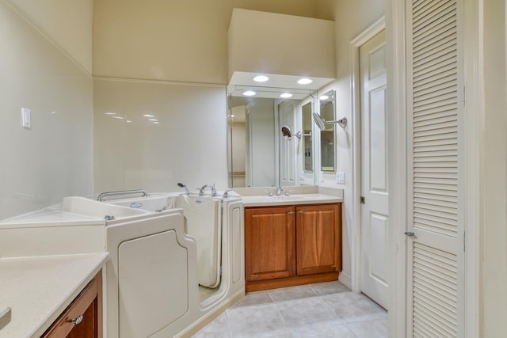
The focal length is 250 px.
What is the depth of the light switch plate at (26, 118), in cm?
148.1
